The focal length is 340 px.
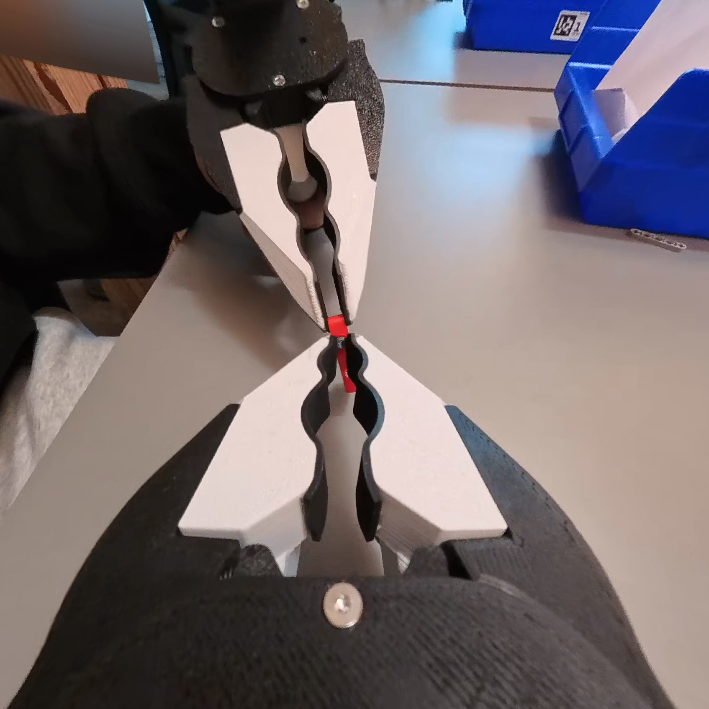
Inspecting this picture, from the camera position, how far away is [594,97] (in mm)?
335

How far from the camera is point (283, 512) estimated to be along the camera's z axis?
65 mm

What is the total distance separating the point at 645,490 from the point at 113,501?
0.848 feet

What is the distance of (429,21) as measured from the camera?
2.148ft

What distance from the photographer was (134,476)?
0.527 ft

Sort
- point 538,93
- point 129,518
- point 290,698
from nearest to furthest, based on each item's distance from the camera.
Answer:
point 290,698, point 129,518, point 538,93

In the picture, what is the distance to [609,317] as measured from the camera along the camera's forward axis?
23.5cm

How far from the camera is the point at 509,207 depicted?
1.014ft

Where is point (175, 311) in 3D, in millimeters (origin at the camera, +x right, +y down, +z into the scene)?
(-121, -28, 224)

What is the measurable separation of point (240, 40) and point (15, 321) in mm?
257

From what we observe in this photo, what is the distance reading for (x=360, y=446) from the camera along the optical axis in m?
0.17

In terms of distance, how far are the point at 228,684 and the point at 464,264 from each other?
0.27m

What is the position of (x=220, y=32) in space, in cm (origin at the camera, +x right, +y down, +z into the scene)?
(-6.3, -14.8, 16.2)

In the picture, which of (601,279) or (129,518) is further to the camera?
(601,279)

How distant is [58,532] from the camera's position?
0.14 meters

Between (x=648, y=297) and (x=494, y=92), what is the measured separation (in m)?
0.37

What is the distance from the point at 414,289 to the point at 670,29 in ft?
0.99

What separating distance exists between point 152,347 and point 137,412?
0.146 feet

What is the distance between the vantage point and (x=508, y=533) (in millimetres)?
63

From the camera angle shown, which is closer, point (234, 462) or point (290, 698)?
point (290, 698)

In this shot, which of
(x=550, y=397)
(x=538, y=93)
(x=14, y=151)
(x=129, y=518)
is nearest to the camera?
(x=129, y=518)

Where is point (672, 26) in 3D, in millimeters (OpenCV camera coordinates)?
(253, -259, 293)

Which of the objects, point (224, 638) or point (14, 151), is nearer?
point (224, 638)
